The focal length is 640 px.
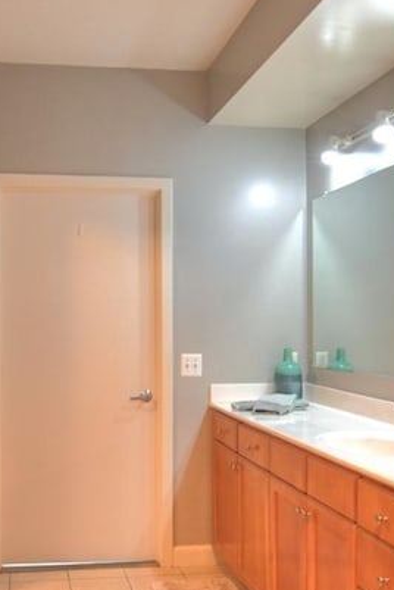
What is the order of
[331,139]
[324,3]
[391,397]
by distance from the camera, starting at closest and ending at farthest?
[324,3] → [391,397] → [331,139]

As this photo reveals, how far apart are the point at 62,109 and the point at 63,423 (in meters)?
1.71

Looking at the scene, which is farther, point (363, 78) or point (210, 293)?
point (210, 293)

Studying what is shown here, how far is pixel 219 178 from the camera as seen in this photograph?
3.68 m

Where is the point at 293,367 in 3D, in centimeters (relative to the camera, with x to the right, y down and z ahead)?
(51, 40, 360)

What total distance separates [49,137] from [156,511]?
2127 mm

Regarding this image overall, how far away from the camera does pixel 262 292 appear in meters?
3.71

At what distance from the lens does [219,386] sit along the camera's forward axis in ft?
11.9

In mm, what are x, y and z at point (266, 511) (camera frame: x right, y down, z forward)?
(290, 940, 2823)

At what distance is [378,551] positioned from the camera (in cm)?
196

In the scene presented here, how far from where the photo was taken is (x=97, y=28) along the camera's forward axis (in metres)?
3.08

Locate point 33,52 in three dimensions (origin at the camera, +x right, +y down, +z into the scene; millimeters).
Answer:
(-858, -1255, 3281)

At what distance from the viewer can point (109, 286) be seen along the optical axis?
11.6 feet

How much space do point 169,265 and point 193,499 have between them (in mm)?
1301

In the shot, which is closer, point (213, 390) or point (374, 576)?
point (374, 576)

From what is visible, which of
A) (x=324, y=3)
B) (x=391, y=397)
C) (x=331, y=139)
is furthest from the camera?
(x=331, y=139)

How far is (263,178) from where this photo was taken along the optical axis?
12.3ft

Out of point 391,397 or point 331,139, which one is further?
point 331,139

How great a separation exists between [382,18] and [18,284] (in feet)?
6.89

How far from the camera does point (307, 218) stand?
12.4 feet

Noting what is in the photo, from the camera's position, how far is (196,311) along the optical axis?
361 cm

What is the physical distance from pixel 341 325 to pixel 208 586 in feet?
4.89

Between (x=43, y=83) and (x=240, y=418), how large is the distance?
6.73 feet
